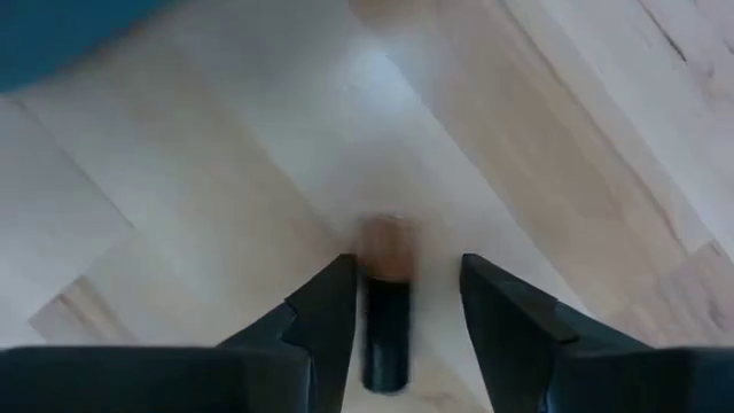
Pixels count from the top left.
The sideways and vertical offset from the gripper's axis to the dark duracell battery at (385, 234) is 0.6 cm left and 1.2 cm up.
